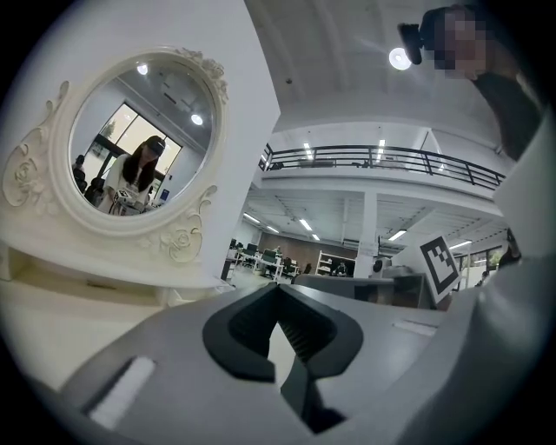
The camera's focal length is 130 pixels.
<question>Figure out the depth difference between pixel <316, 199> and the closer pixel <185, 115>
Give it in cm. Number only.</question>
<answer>297.8</answer>
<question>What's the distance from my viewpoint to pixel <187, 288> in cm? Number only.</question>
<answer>29.9</answer>
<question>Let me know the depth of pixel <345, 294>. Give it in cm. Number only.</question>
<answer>11.3</answer>
